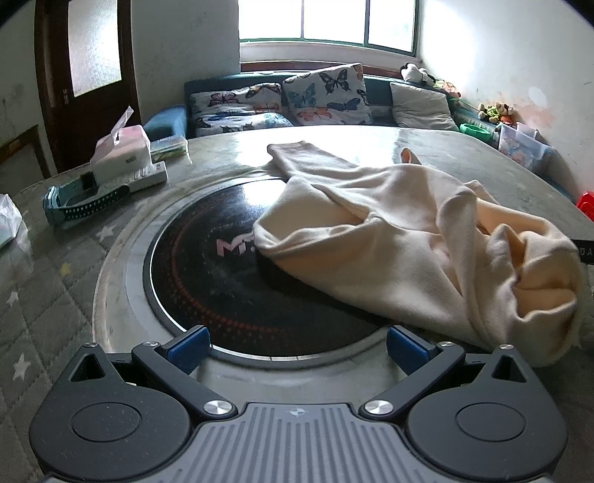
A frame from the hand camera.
The range from the camera to the spot at <193, 44> is one hundred thirty-six centimetres.
Of the spot at <428, 126> and the spot at <436, 319>, nearest the camera position is the spot at <436, 319>.
Checking the spot at <70, 161> against the spot at <439, 352>, the farther from the camera turns out to be the spot at <70, 161>.
The spot at <174, 113> has a depth from the camera of one hundred twenty-eight centimetres.
The estimated distance from the spot at <174, 113> to the spot at <428, 126> is one hundred seventy-nine centimetres.
The spot at <439, 352> lies at a distance from the spot at <507, 143> of about two hundred twenty-four centimetres.
The range from the camera to the spot at <507, 143> is one hundred forty-eight centimetres.
